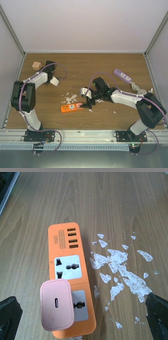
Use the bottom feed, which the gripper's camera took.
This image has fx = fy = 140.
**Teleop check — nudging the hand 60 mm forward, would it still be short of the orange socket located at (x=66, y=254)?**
Yep.

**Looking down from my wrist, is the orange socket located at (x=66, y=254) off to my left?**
Yep.

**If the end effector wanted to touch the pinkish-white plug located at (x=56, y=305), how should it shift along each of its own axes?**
From the current fingertip position, the pinkish-white plug located at (x=56, y=305) is reached by moving 23 mm to the left, 18 mm down and 16 mm forward.

